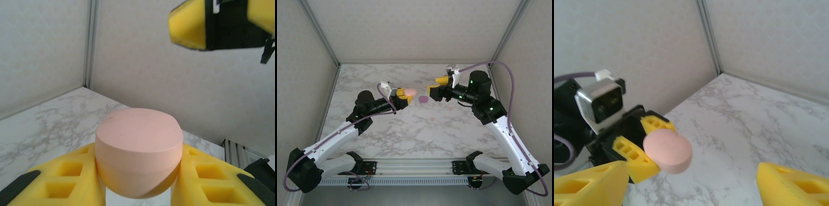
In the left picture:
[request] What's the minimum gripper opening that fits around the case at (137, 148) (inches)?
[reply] 1.3in
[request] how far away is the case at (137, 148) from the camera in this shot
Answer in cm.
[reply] 5.8cm
